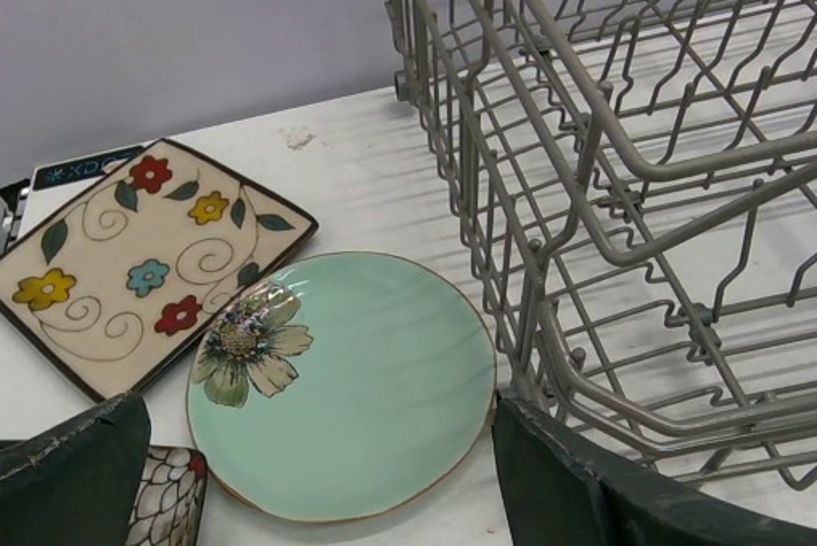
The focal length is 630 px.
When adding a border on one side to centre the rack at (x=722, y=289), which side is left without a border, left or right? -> Left.
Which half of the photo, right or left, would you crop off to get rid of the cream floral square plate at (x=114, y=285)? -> Left.
